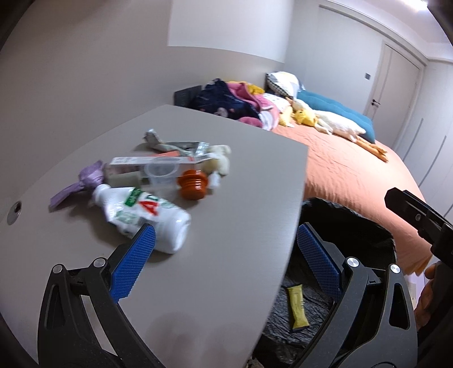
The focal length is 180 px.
The true width of the orange cap is 43 mm.
Depth comparison of the grey table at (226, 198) and the yellow wrapper: the farther is the yellow wrapper.
Comparing the white bottle and the orange cap, the more distant object is the orange cap.
